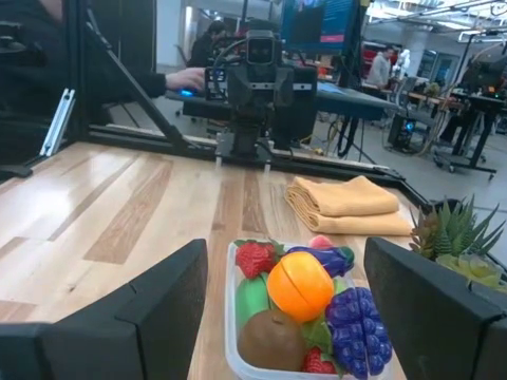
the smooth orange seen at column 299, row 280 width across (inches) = 1.9
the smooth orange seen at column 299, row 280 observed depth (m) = 0.265
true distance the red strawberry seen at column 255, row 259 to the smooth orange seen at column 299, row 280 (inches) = 2.6
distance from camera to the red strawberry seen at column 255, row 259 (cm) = 32.1
